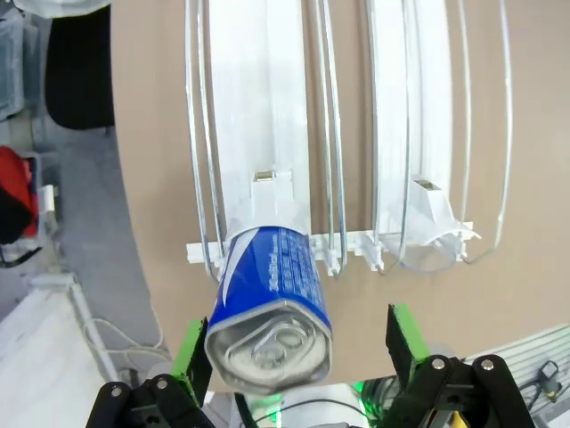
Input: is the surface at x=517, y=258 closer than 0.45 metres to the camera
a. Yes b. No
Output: a
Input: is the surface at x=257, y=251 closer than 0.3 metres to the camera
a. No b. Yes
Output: b
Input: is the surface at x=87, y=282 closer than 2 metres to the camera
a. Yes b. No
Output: a
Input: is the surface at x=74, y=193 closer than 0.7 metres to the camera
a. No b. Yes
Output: a
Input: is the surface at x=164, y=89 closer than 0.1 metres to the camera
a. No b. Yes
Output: a
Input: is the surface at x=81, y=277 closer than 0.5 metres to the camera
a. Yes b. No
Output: b
